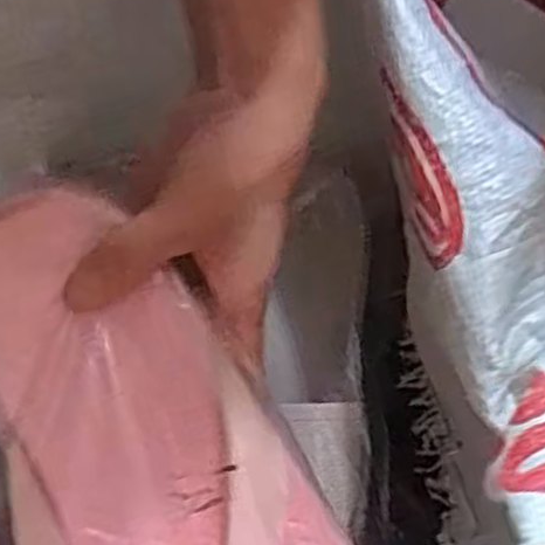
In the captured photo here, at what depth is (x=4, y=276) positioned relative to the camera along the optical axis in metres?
0.317

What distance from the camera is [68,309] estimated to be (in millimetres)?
321

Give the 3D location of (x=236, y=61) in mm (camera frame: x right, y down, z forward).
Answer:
(-13, -78, 352)

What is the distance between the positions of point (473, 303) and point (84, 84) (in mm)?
259

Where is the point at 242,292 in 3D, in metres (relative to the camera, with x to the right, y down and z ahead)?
(-0.011, 0.008, 0.338)

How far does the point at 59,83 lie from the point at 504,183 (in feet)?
0.840

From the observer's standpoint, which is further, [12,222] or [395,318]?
[395,318]

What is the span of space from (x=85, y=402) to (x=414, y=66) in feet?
0.579

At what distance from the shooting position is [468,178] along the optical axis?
0.338 m

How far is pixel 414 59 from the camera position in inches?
13.95

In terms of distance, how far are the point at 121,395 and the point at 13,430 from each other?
0.038 meters

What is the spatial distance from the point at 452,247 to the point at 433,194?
2.2cm

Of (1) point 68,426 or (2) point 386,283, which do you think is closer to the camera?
(1) point 68,426

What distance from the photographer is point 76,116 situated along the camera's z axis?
0.495 m

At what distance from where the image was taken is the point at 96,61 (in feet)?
1.598

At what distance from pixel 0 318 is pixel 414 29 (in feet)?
0.622

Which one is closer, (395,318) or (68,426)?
(68,426)

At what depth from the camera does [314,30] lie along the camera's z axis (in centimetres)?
35.5

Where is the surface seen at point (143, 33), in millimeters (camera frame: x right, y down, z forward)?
(-66, -122, 485)

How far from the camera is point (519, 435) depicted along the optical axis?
0.979 ft

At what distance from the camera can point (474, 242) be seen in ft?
1.095
